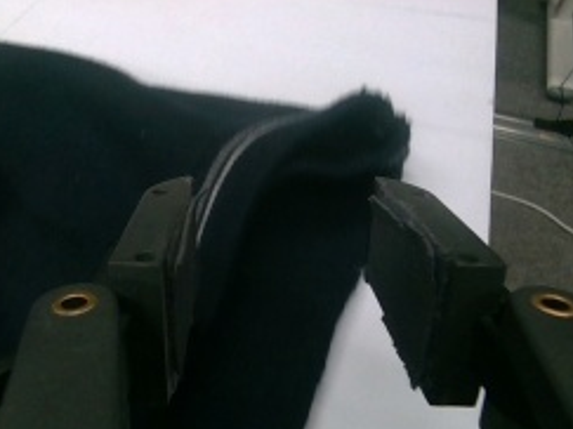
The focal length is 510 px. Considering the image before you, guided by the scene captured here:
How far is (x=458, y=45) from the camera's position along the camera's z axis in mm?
296

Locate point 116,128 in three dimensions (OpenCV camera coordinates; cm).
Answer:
(-7.4, -3.7, 21.7)

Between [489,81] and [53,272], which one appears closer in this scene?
[53,272]

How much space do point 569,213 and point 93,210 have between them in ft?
3.706

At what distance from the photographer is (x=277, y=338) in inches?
7.02

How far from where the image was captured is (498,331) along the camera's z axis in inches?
2.88

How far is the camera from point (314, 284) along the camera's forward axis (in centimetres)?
19.2

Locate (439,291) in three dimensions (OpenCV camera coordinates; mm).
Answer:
(22, 11, 76)

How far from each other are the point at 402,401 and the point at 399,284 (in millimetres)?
98

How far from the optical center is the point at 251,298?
0.183 m

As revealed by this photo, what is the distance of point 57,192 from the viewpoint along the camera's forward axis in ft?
0.668

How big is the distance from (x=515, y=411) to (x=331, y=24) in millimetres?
276

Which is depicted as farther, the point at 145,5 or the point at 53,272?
the point at 145,5

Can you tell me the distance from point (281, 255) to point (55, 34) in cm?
21.0

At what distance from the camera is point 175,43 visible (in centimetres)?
29.1

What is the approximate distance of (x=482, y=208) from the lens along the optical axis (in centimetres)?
22.3

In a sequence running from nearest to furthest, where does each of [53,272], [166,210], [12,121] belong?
[166,210]
[53,272]
[12,121]

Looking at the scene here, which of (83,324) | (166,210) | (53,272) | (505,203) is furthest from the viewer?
(505,203)

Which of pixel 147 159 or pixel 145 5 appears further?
pixel 145 5

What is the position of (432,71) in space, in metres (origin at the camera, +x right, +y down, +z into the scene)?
(0.078, -0.077, 0.281)

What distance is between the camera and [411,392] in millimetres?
174

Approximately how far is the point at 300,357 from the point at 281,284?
0.027m

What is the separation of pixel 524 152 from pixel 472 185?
43.39 inches
